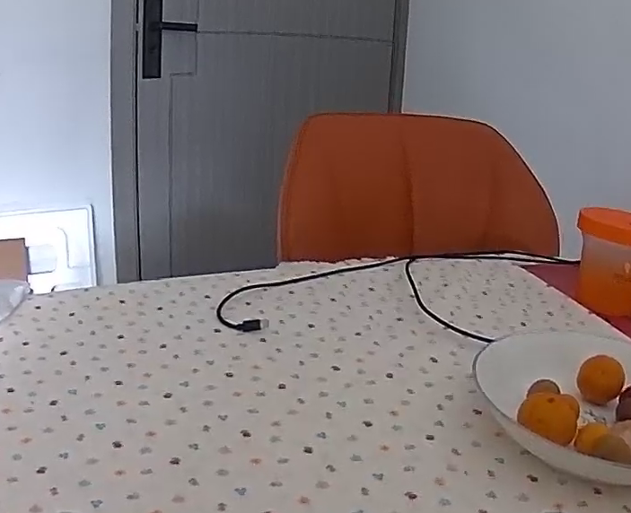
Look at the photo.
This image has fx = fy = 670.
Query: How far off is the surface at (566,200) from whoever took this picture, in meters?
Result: ~1.410m
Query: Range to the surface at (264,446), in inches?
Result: ~17.1in
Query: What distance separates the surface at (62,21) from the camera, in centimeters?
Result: ~166.3cm
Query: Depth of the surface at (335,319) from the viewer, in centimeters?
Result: ~64.7cm
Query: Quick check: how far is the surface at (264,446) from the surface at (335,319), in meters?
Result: ~0.229m
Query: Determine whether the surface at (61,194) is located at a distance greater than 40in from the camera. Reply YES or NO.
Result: YES
